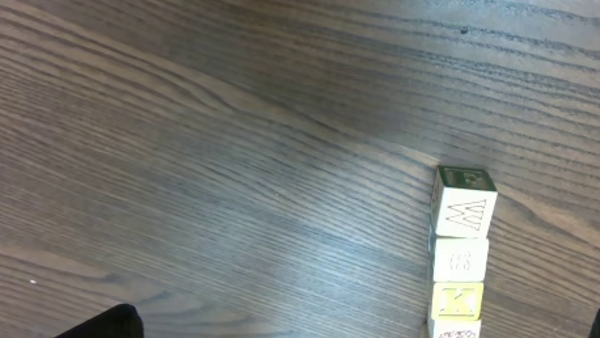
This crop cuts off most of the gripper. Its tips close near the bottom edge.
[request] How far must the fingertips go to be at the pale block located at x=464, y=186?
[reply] 6.0 inches
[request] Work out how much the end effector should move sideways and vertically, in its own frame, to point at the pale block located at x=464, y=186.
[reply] right 2.3 inches, down 1.3 inches
